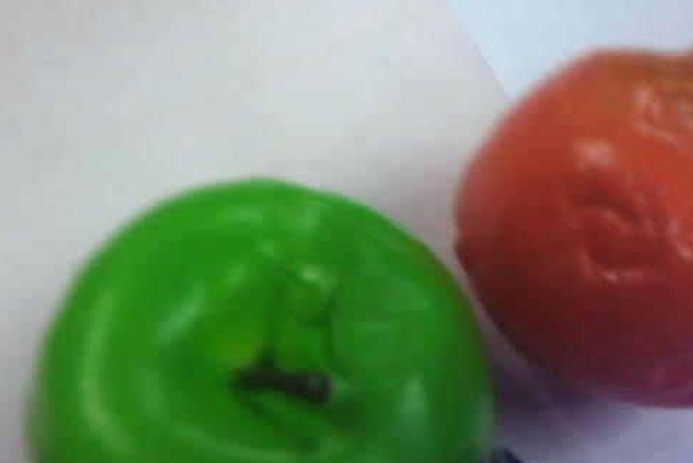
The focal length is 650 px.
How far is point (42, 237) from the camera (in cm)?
17.8
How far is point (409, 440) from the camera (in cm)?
9.0
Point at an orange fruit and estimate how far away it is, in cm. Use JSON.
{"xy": [600, 209], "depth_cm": 11.4}
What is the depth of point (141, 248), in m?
0.11
